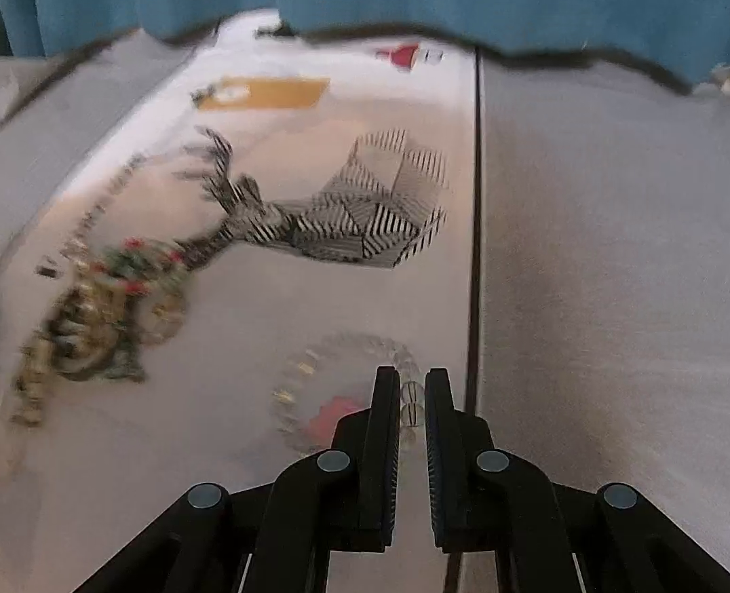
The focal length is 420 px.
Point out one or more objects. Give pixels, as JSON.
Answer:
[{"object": "clear bead bracelet", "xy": [340, 352]}]

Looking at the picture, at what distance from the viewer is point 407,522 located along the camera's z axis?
5.18 inches

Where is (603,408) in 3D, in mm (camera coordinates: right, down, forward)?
(97, 48, 148)

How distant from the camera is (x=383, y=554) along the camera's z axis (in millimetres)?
125

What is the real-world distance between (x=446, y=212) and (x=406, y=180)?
0.035 meters

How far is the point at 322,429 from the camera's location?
154 millimetres

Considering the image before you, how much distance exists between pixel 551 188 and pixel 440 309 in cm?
11.5

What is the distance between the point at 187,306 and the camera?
19.1cm

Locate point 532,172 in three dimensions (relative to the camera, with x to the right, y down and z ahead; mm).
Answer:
(104, -77, 238)

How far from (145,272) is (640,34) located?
47.0 cm

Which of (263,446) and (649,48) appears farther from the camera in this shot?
(649,48)

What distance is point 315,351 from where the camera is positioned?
175 mm

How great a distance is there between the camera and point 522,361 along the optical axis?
16.5 cm

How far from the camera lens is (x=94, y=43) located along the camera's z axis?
452 millimetres

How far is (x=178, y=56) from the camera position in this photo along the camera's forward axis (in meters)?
0.405

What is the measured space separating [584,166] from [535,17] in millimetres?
156

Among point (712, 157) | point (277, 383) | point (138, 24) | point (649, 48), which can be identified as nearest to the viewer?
point (277, 383)

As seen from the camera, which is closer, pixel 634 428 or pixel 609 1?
pixel 634 428
